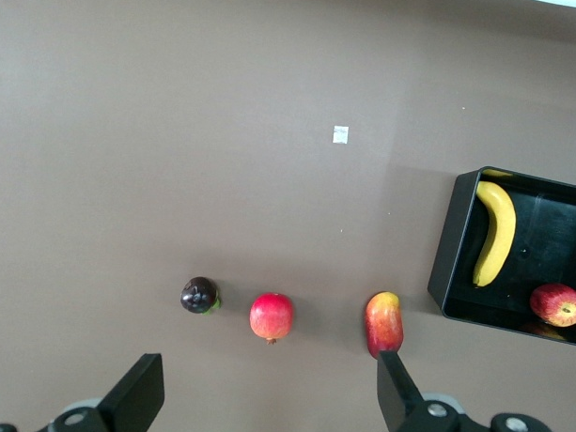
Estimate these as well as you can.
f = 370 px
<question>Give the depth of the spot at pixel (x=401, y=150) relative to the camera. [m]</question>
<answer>The camera is 0.628m from the spot at pixel (x=401, y=150).</answer>
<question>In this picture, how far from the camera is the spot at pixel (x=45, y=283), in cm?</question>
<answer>Somewhere near 68.3cm.</answer>
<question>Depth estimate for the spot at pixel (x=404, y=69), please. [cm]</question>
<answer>Somewhere near 61.1cm.</answer>
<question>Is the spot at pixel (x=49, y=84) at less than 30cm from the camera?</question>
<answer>no</answer>
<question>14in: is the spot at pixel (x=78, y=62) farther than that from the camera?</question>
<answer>yes</answer>
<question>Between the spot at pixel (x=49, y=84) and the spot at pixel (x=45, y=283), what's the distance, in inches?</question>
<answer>They're about 14.2in apart.</answer>
